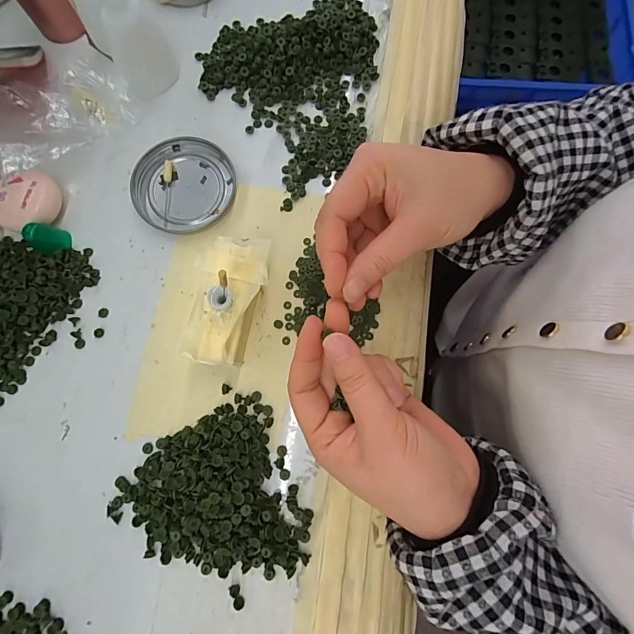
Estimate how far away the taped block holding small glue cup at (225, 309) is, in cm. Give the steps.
Opposite edges: (237, 240), (215, 365)
True span ≈ 8.7 cm
Span in pixels = √((237 − 215)² + (365 − 240)²) = 127 px
Focal length ≈ 370 px
Depth = focal length × true span ÷ span in pixels = 370 × 8.7 ÷ 127 = 25.3 cm
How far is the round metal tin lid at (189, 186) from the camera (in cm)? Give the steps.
Opposite edges: (129, 186), (236, 185)
True span ≈ 8.4 cm
Span in pixels = √((236 − 129)² + (186 − 185)²) = 107 px
Depth = focal length × true span ÷ span in pixels = 370 × 8.4 ÷ 107 = 29.0 cm
